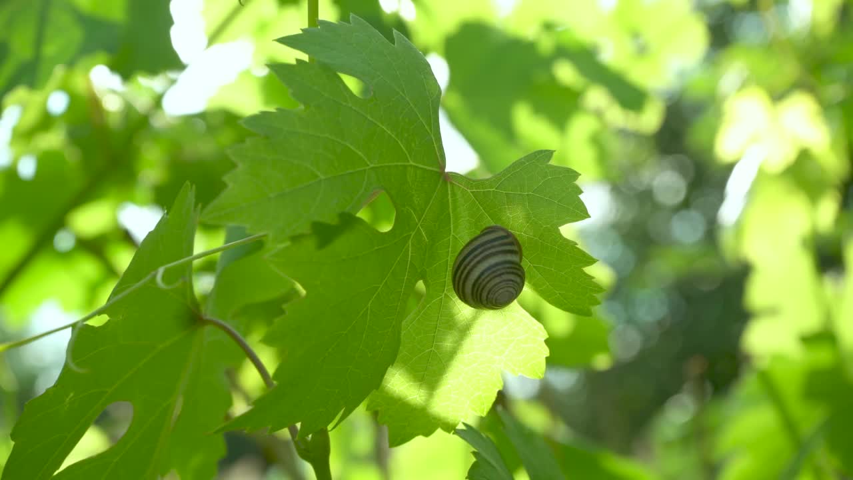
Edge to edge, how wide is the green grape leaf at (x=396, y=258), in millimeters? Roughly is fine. 113 millimetres.
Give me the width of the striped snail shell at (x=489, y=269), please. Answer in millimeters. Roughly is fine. 19 millimetres.
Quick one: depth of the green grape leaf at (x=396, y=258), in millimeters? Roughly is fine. 317 millimetres.
